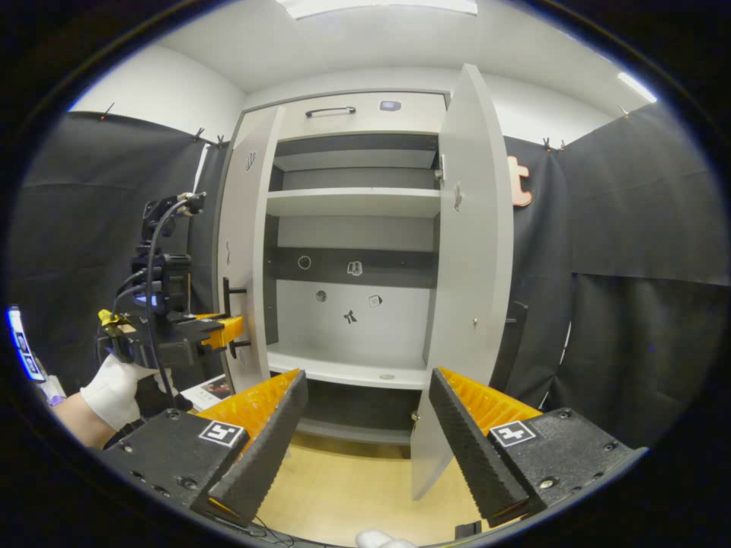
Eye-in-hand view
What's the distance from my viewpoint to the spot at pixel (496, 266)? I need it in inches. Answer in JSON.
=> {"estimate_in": 6.9}
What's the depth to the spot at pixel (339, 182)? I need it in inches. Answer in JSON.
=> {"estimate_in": 29.7}
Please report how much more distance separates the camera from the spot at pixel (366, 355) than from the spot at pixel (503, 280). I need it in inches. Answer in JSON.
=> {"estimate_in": 24.2}
